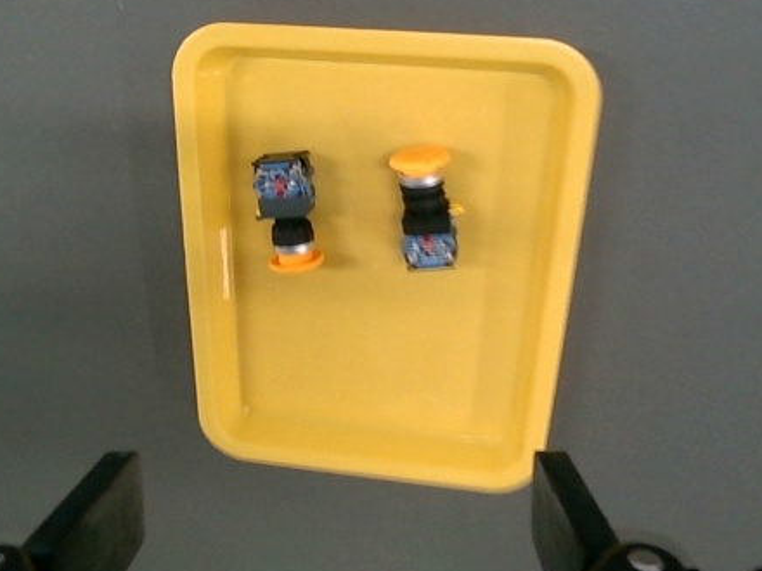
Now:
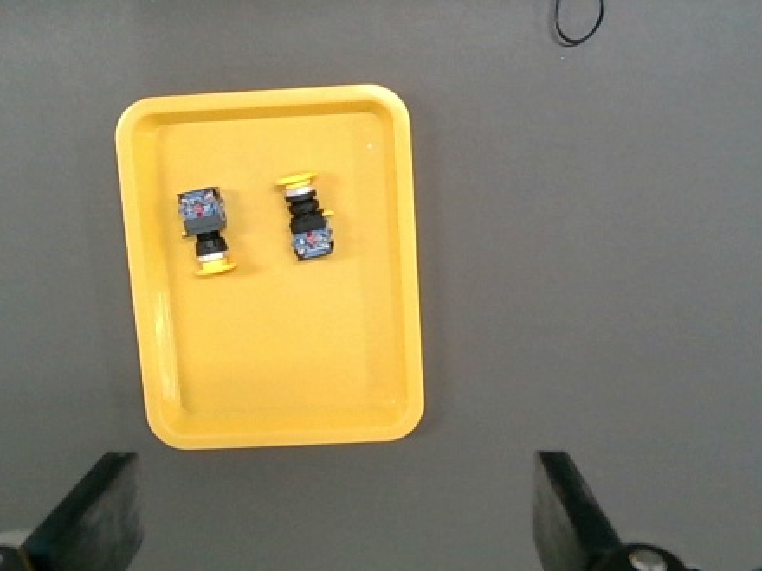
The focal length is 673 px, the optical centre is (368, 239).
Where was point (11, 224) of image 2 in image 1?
[36, 163]
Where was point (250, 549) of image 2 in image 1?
[305, 559]
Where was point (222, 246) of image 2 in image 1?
[307, 235]
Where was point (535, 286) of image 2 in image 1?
[721, 335]
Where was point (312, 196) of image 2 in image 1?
[438, 189]
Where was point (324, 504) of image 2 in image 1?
[397, 530]
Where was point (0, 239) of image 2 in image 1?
[23, 181]
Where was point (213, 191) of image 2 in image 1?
[302, 160]
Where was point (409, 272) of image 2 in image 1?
[557, 305]
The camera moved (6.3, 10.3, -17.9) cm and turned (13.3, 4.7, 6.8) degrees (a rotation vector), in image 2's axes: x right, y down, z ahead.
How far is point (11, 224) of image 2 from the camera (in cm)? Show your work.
Match in image 1: (36, 163)
Lens distortion: small
Corrected for the turn = (36, 163) rotated by (-13.3, -4.7, -6.8) degrees = (-36, 365)
Parallax in y = 365 - 224 = 141 px
Pixels from centre = 365 - 239 = 126 px
Depth = (focal length * move down - pixels from centre * move ahead) / parallax = (673 * 10.3 - 126 * (-17.9)) / 141 = (6931.9 - (-2255.4)) / 141 = 9187.3 / 141 = 65.2 cm
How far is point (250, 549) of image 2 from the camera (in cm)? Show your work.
Match in image 1: (305, 559)
Lens distortion: small
Corrected for the turn = (305, 559) rotated by (-13.3, -4.7, -6.8) degrees = (289, 793)
Parallax in y = 793 - 549 = 244 px
Pixels from centre = 793 - 239 = 554 px
Depth = (focal length * move down - pixels from centre * move ahead) / parallax = (673 * 10.3 - 554 * (-17.9)) / 244 = (6931.9 - (-9916.6)) / 244 = 16848.5 / 244 = 69.1 cm
